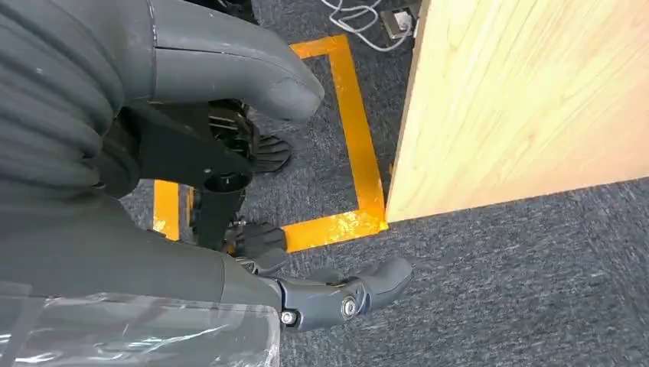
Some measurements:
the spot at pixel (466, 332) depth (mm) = 673
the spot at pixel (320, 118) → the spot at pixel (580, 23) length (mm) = 647
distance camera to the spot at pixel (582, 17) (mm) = 286
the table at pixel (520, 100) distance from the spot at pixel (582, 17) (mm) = 113
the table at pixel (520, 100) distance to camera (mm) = 390
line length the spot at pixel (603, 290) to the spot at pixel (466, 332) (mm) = 311
